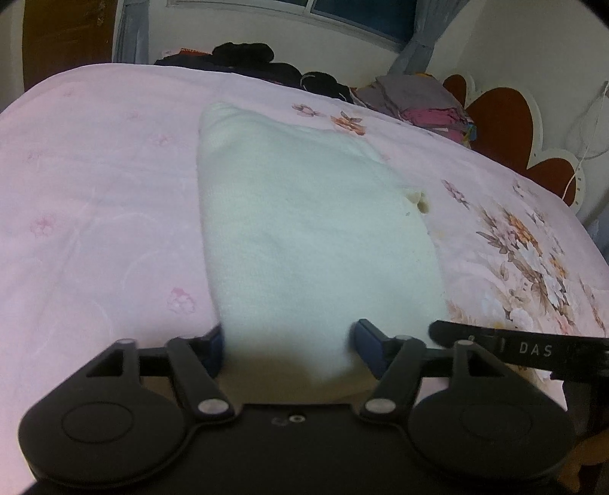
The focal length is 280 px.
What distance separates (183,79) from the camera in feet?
1.187

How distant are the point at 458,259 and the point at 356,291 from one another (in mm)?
173

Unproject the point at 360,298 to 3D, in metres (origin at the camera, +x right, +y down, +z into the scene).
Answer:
(0.037, 0.024, 0.166)

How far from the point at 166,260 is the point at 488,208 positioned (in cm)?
48.2

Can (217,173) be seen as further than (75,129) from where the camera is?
No

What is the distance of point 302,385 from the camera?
0.133m

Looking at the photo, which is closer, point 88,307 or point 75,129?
point 88,307

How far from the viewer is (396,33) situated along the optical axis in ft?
4.807

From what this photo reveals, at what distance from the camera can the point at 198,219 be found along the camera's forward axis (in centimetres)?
19.7

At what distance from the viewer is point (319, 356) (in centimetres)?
13.9

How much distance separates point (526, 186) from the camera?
0.659 meters

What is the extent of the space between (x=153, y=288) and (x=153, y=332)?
0.028 m

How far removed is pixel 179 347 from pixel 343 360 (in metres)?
0.087

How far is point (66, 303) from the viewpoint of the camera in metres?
0.123

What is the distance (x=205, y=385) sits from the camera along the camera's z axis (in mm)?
70

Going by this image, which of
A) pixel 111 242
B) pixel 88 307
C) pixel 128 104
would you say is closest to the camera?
pixel 88 307

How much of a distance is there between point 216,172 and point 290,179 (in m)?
0.053

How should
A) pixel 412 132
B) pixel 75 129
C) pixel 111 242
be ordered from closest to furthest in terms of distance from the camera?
pixel 111 242
pixel 75 129
pixel 412 132

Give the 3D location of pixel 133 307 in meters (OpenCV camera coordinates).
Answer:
(-0.094, 0.028, 0.140)

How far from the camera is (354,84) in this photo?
1.729 metres

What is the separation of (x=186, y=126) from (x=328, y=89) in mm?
1078

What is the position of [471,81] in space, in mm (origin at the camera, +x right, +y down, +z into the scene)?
(1208, -1234, 1415)

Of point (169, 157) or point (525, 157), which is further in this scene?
point (525, 157)
